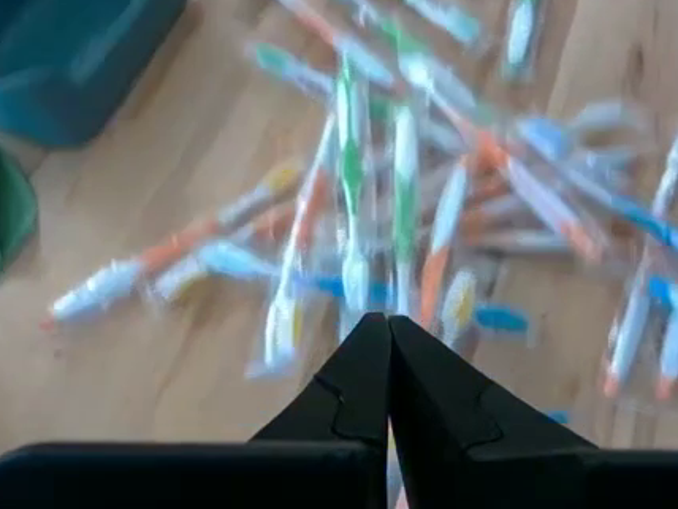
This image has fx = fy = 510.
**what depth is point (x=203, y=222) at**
Point (x=203, y=222) sits 0.320m from the camera.

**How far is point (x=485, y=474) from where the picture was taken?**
Point (x=485, y=474) sits 0.052m from the camera.

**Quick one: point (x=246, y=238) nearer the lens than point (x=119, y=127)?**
Yes.

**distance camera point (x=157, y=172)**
From the lens, point (x=157, y=172) is about 0.341m away.

